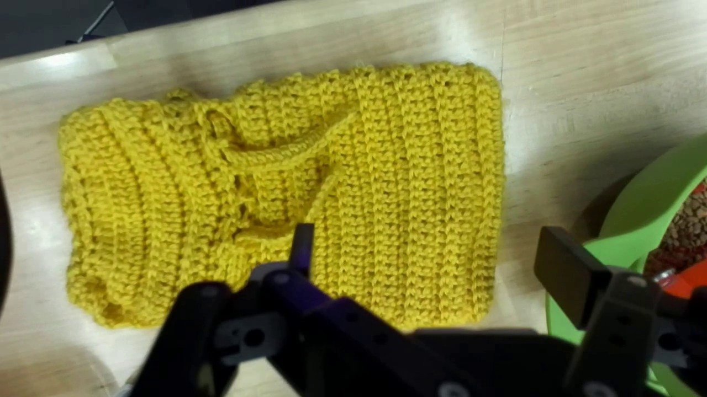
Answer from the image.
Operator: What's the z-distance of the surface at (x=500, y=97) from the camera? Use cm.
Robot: About 25.4 cm
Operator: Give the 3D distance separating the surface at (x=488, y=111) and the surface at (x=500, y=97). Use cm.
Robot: About 1.2 cm
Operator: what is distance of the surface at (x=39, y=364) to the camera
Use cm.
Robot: About 28.6 cm
